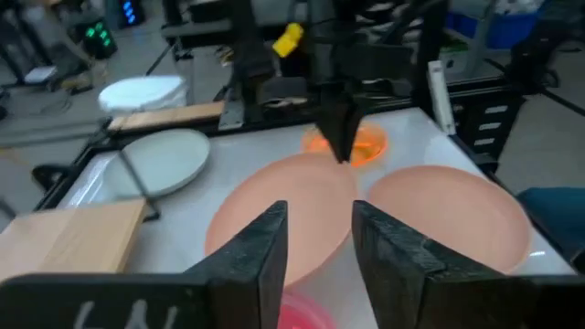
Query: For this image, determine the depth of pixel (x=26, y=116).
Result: ~2.949m
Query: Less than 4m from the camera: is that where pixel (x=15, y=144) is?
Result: yep
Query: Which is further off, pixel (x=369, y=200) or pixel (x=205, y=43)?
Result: pixel (x=205, y=43)
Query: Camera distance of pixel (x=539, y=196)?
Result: ~0.731m
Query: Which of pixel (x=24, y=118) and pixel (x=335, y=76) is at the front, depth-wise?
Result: pixel (x=335, y=76)
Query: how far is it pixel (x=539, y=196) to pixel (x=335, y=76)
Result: ~0.729m
